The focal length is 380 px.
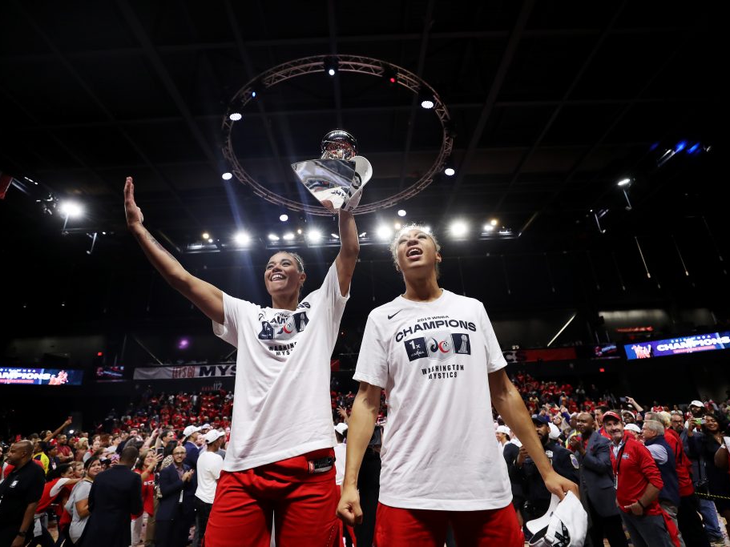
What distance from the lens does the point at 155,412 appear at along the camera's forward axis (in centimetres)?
1578

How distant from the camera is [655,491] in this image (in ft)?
12.7

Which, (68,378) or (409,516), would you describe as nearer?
(409,516)

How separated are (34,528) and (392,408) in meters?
6.50

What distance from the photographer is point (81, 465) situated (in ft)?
18.3

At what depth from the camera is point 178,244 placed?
17.1 metres

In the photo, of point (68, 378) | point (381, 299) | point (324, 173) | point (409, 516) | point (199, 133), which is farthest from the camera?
point (381, 299)

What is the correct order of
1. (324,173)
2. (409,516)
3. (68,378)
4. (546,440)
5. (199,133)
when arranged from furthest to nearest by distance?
(68,378), (199,133), (546,440), (324,173), (409,516)

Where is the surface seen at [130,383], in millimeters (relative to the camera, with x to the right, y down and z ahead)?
(-10140, 4734, 16305)

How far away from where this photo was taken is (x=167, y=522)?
16.4 ft

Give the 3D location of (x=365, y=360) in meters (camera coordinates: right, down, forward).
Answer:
(0.00, 0.40, 1.78)

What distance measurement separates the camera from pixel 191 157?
10926mm

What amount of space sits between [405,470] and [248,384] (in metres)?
0.82

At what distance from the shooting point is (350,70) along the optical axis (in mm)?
7723

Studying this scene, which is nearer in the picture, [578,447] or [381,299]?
[578,447]

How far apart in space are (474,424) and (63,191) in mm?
14919

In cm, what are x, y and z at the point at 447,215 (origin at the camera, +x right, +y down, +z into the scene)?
(321, -225, 1500)

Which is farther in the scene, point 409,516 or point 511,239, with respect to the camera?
point 511,239

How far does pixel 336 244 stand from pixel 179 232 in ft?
21.9

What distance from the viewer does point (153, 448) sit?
7523 millimetres

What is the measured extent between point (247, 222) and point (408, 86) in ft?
27.5

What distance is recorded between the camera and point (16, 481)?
4270 mm

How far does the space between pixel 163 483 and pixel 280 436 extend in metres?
4.65
